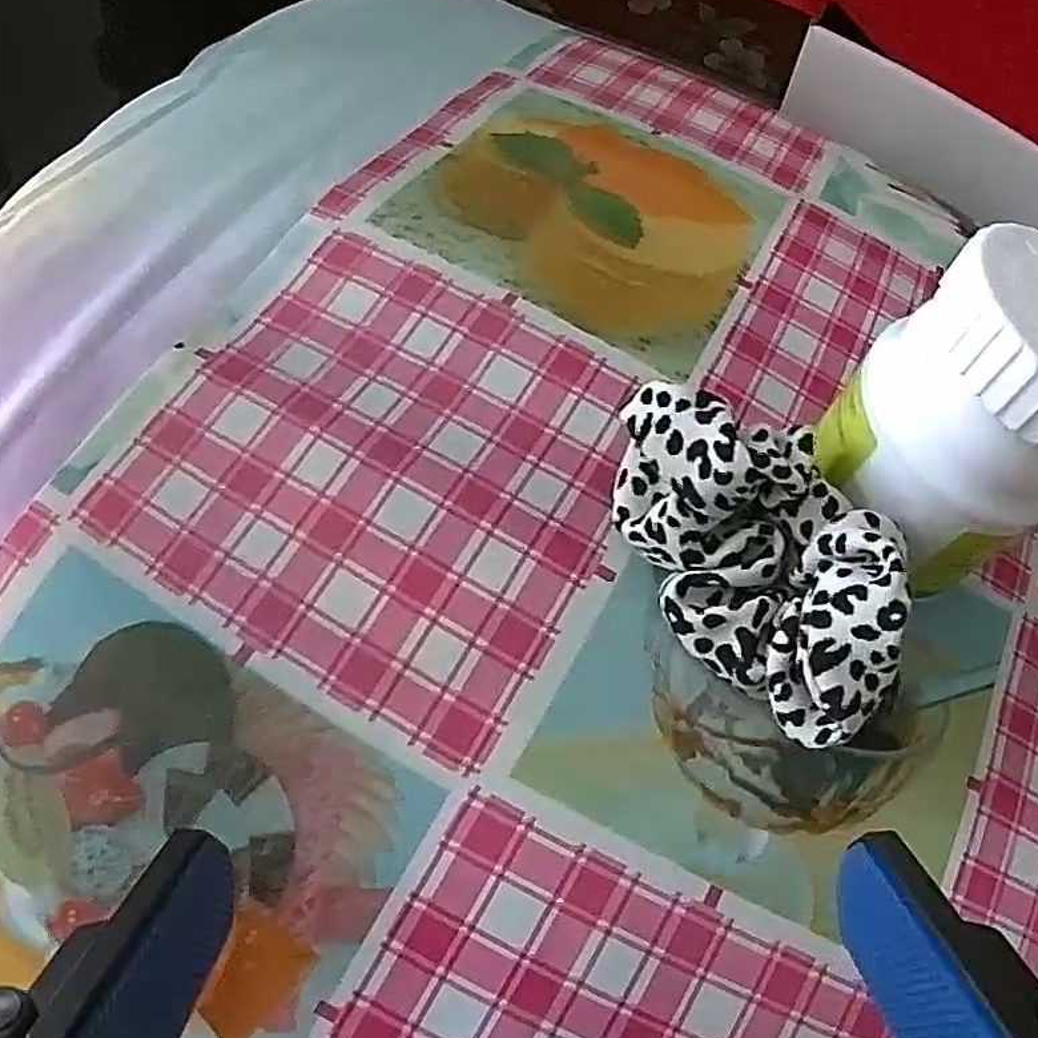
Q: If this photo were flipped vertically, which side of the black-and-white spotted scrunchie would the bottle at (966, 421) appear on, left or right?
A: right
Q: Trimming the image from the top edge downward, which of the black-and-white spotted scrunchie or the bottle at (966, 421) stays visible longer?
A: the black-and-white spotted scrunchie
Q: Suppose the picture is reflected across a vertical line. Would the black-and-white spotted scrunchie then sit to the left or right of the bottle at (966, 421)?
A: right
